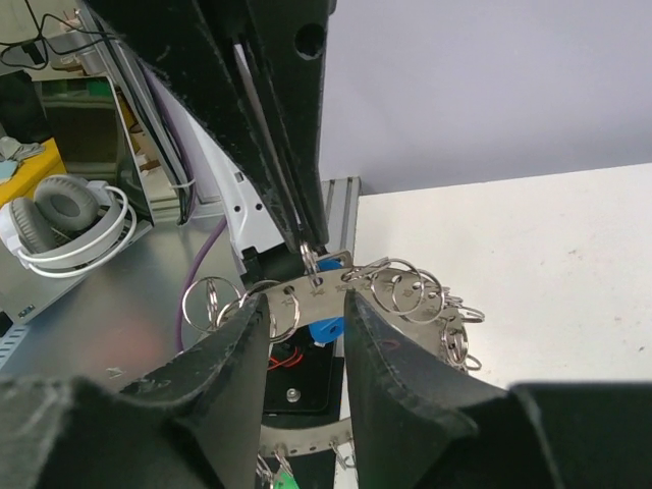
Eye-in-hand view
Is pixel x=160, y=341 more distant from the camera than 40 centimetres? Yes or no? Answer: yes
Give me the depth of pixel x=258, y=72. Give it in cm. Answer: 10.4 centimetres
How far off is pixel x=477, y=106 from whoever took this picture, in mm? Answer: 645 millimetres
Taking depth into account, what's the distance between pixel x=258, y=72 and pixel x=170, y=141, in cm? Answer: 64.7 centimetres
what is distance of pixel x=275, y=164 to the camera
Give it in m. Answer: 0.128 metres
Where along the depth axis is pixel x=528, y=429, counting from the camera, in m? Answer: 0.032 metres
